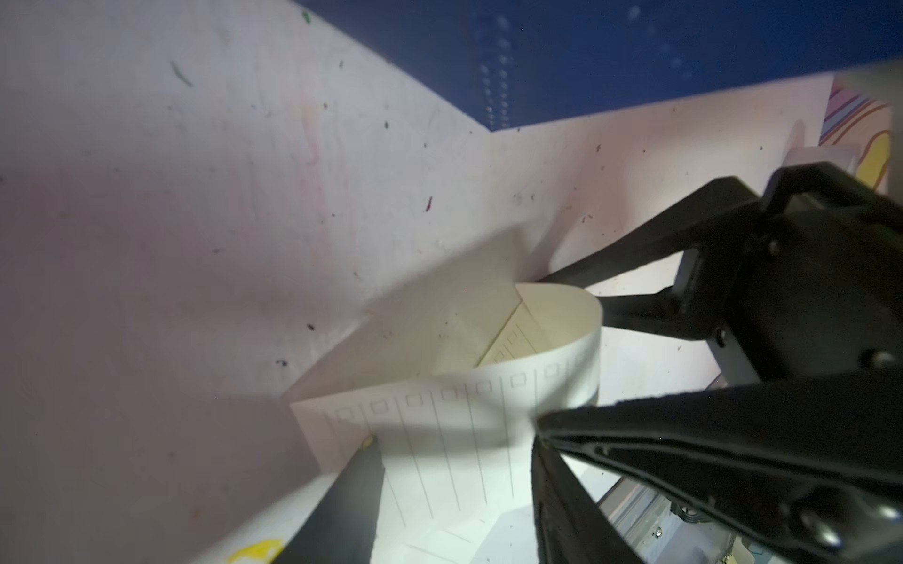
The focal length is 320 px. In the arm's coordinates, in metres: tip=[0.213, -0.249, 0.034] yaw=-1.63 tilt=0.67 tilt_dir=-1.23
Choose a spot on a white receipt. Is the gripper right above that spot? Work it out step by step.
White receipt: at (449, 426)
Where the gripper would land: (435, 436)
Gap right in the image ~ 0.004 m
Gap up in the image ~ 0.002 m
Image right, in the arm's axes = (cos(yaw), sin(yaw)) = (cos(-1.63), sin(-1.63)) = (-0.059, -0.998)
Image up, in the arm's axes = (-sin(yaw), cos(yaw)) = (0.998, -0.059)
Move = gap right * image right + gap up * image up = 0.004 * (-0.059, -0.998) + 0.002 * (0.998, -0.059) = (0.002, -0.004) m
Goal = tip + move = (0.213, -0.249) + (0.002, -0.004) = (0.215, -0.253) m
Distance to move = sqrt(0.002**2 + (-0.004)**2) = 0.004 m
Lined up (within 0.02 m)? 0.004 < 0.02, so yes
